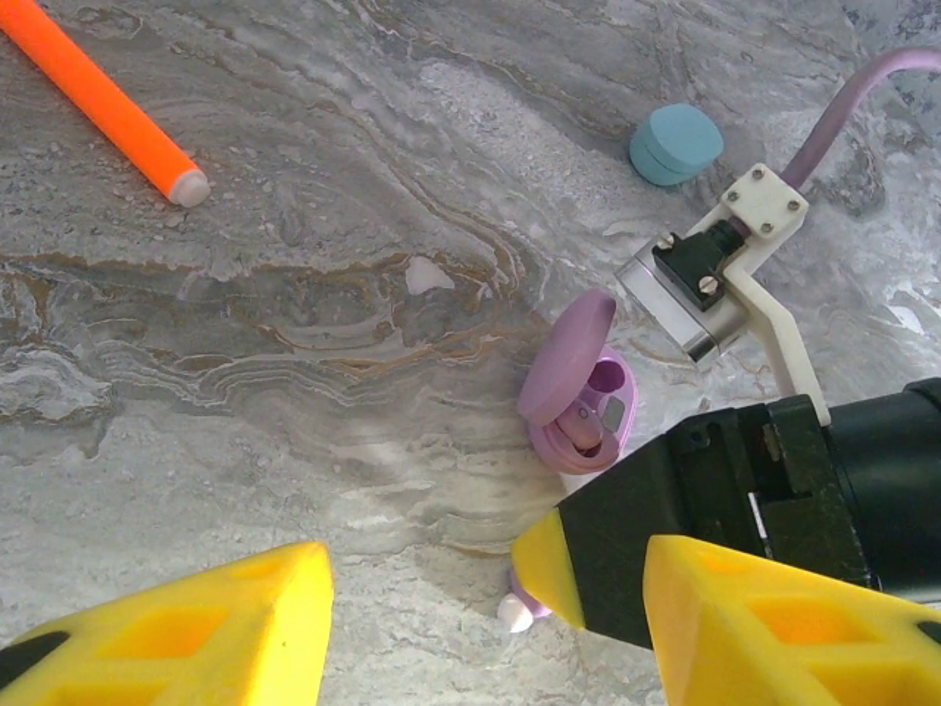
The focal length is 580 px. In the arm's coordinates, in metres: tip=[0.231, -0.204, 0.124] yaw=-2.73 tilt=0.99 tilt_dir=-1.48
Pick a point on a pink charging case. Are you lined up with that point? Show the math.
Pink charging case: pixel (577, 366)
Spot straight below the gripper: (335, 606)
Offset right in the image ≈ 0.062 m
Offset up in the image ≈ 0.074 m
Image right, in the arm's axes = (cos(yaw), sin(yaw)) = (cos(-2.73), sin(-2.73)) = (-0.916, -0.400)
Image up, in the arm's axes = (-sin(yaw), cos(yaw)) = (0.400, -0.916)
Move = offset right × image right + offset up × image up = 0.062 × (-0.916, -0.400) + 0.074 × (0.400, -0.916) = (-0.027, -0.093) m
Goal = tip + move = (0.231, -0.204) + (-0.027, -0.093) = (0.204, -0.297) m
Length of the move = √((-0.027)² + (-0.093)²) = 0.097 m
Lined up (within 0.02 m)? 0.097 ≥ 0.02, so no
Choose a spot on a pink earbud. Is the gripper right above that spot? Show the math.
Pink earbud: pixel (580, 422)
Spot straight below the gripper: (335, 606)
Offset right in the image ≈ 0.081 m
Offset up in the image ≈ 0.065 m
Image right, in the arm's axes = (cos(yaw), sin(yaw)) = (cos(-2.73), sin(-2.73)) = (-0.916, -0.400)
Image up, in the arm's axes = (-sin(yaw), cos(yaw)) = (0.400, -0.916)
Move = offset right × image right + offset up × image up = 0.081 × (-0.916, -0.400) + 0.065 × (0.400, -0.916) = (-0.048, -0.092) m
Goal = tip + move = (0.231, -0.204) + (-0.048, -0.092) = (0.183, -0.296) m
Length of the move = √((-0.048)² + (-0.092)²) = 0.104 m
Lined up (within 0.02 m)? 0.104 ≥ 0.02, so no
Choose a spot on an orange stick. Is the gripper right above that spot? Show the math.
Orange stick: pixel (37, 36)
Spot straight below the gripper: (335, 606)
Offset right in the image ≈ -0.129 m
Offset up in the image ≈ 0.179 m
Image right, in the arm's axes = (cos(yaw), sin(yaw)) = (cos(-2.73), sin(-2.73)) = (-0.916, -0.400)
Image up, in the arm's axes = (-sin(yaw), cos(yaw)) = (0.400, -0.916)
Move = offset right × image right + offset up × image up = -0.129 × (-0.916, -0.400) + 0.179 × (0.400, -0.916) = (0.190, -0.112) m
Goal = tip + move = (0.231, -0.204) + (0.190, -0.112) = (0.421, -0.316) m
Length of the move = √(0.190² + (-0.112)²) = 0.221 m
Lined up (within 0.02 m)? 0.221 ≥ 0.02, so no
